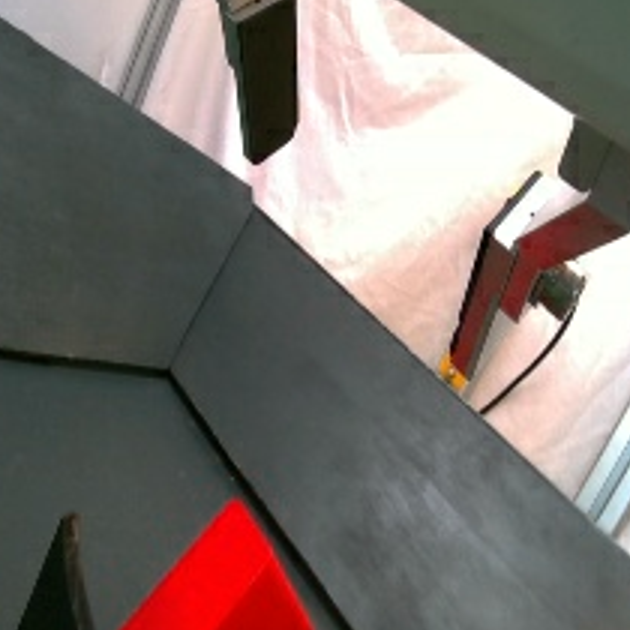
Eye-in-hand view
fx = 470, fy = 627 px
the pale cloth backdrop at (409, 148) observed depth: 65 centimetres
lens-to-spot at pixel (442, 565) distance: 38 centimetres
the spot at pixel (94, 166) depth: 44 centimetres
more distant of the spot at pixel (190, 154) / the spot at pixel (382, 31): the spot at pixel (382, 31)
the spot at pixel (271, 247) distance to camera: 59 centimetres
